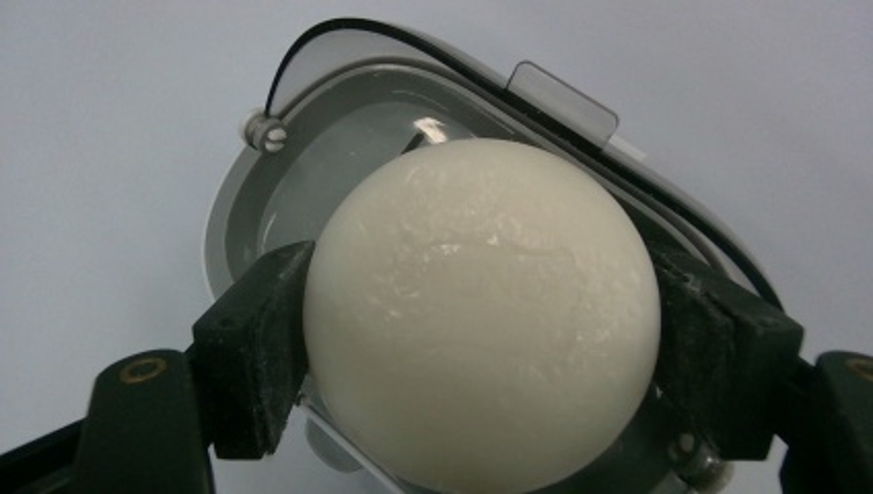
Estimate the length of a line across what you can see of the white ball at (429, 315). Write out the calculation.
True size ≈ 6.2 cm
Endpoints: (305, 315), (659, 315)
Size in pixels = 659 - 305 = 354 px
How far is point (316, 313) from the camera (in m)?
0.080
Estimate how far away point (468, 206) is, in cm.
7.5
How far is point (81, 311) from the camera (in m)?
0.162
